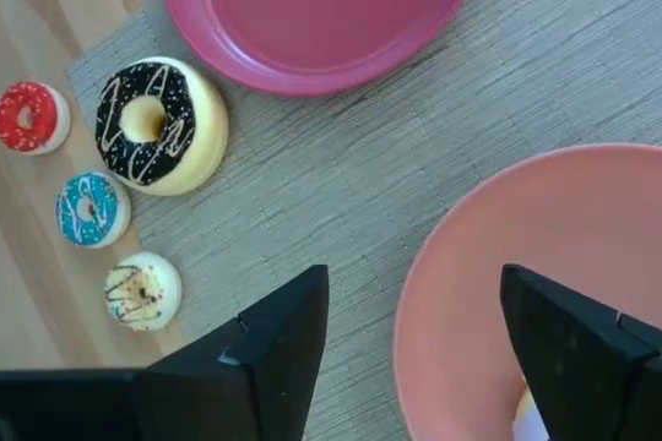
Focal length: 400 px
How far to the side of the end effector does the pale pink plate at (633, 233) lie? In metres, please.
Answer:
Right by 0.108 metres
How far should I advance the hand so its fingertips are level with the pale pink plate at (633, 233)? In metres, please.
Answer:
0.081 metres
